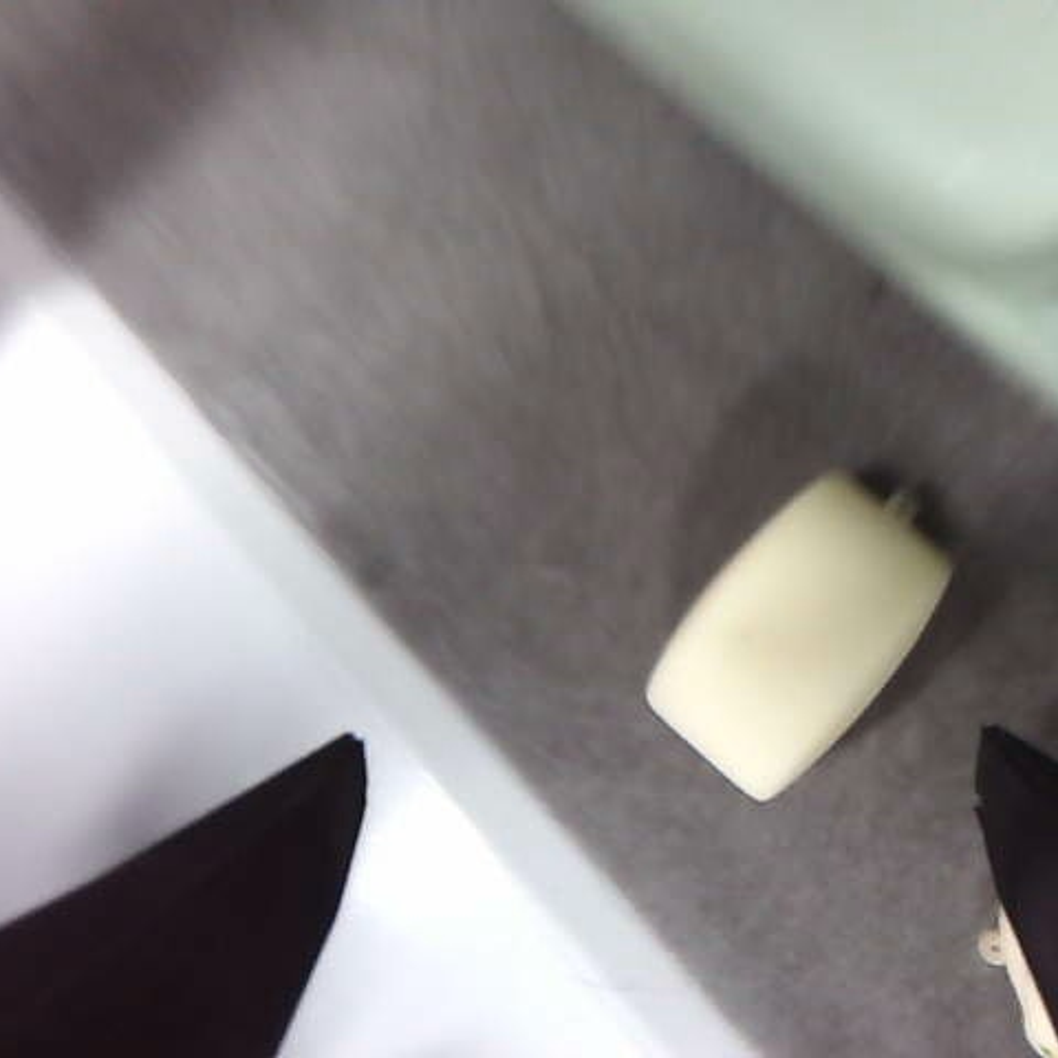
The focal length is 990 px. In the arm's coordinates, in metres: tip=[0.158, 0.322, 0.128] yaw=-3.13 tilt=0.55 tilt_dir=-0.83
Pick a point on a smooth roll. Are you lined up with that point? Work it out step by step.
Smooth roll: at (801, 635)
Going straight down, the gripper lands at: (796, 704)
Error right in the picture ≈ 0.000 m
Error up in the picture ≈ 0.012 m
Picture right, in the arm's axes = (cos(yaw), sin(yaw)) = (cos(-3.13), sin(-3.13)) = (-1.000, -0.012)
Picture up, in the arm's axes = (-sin(yaw), cos(yaw)) = (0.012, -1.000)
Move = error right × picture right + error up × picture up = 0.000 × (-1.000, -0.012) + 0.012 × (0.012, -1.000) = (0.000, -0.012) m
New position = tip + move = (0.158, 0.322) + (0.000, -0.012) = (0.158, 0.310) m
Distance to move = √(0.000² + (-0.012)²) = 0.012 m
Lined up (within 0.02 m)? 0.012 < 0.02, so yes
